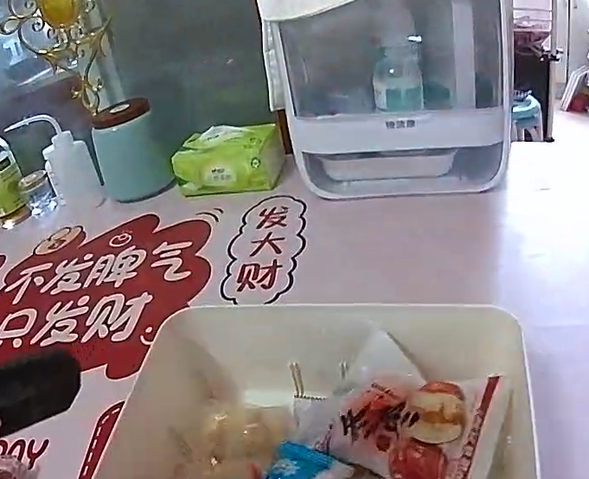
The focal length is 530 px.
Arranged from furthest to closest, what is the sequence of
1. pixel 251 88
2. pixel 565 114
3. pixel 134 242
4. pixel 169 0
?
pixel 565 114 → pixel 251 88 → pixel 169 0 → pixel 134 242

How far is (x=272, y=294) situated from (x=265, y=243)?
0.093 meters

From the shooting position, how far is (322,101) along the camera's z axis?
0.568 m

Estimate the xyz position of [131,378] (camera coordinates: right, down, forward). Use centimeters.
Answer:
(-14.5, 11.7, 44.0)

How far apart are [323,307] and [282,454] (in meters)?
0.098

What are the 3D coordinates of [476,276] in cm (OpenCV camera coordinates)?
(17.0, 2.9, 47.8)

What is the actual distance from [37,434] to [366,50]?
49.3 centimetres

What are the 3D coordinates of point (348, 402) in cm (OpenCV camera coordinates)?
(3.3, 9.8, 30.7)

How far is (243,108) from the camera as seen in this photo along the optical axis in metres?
0.802

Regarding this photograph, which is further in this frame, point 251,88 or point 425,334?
point 251,88

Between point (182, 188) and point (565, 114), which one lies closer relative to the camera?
point (182, 188)

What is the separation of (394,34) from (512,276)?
27.8cm

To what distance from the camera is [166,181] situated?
75.8 cm

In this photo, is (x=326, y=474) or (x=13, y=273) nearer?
(x=326, y=474)

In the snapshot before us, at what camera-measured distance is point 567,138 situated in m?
2.438

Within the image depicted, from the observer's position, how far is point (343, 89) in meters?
0.563

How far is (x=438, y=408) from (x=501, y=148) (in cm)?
38.1

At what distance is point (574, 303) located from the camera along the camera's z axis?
42.6 centimetres

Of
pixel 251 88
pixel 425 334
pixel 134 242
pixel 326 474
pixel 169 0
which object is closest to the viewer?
pixel 326 474

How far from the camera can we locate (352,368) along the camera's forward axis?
32.6 cm

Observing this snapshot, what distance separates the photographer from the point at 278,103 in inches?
27.85

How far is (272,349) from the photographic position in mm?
367

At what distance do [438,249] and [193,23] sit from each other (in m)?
0.488
